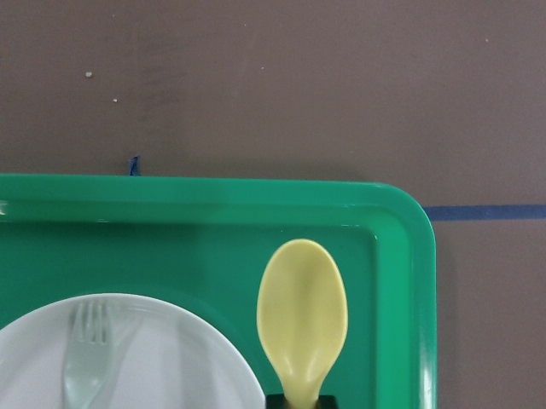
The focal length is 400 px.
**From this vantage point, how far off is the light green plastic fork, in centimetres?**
22.2 centimetres.

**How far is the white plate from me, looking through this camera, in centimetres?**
23.0 centimetres.

